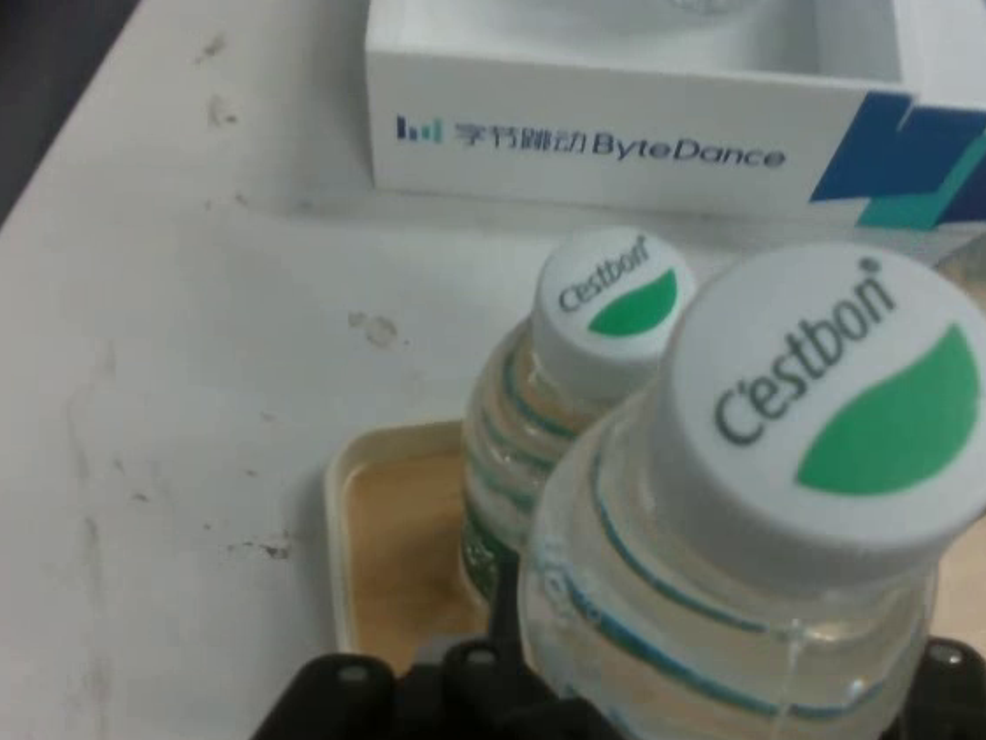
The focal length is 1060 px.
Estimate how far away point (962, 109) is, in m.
0.385
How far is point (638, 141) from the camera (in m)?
0.409
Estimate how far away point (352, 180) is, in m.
0.447
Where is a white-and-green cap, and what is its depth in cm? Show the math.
Pixel: (616, 285)
Edges: (564, 390), (641, 233)
Size in the image = √((641 - 564)² + (390 - 233)²) = 175 px
Actual size ≈ 3.5 cm
Depth = focal length × actual size / size in the image = 1060 × 3.5 / 175 = 21.2 cm
